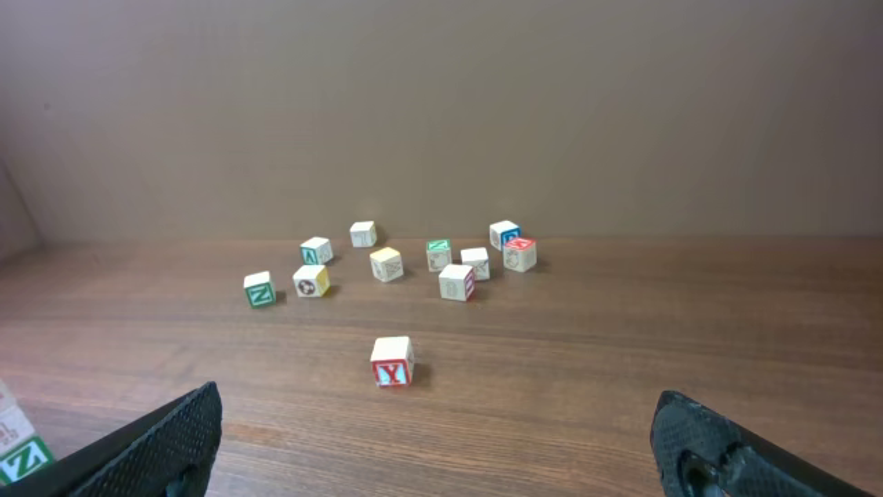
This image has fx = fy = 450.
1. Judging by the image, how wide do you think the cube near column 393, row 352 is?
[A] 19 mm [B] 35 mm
[B] 35 mm
